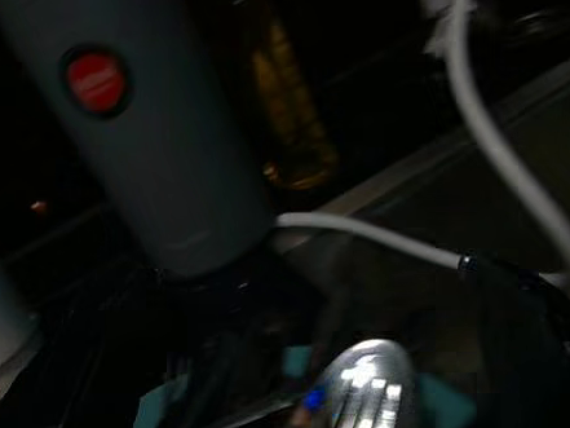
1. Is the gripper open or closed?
Can't tell; it's too dark and blurry
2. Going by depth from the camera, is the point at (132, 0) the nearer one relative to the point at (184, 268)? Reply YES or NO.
YES
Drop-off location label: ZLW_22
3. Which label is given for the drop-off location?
The drop-off location is labelled ZLW_22.
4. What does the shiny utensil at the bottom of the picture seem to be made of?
It seems to be made of shiny metal.
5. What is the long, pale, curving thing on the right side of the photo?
It looks like a white cable or cord.
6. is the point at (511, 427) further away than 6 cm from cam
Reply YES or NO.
YES
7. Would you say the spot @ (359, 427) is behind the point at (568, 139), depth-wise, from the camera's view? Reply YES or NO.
NO
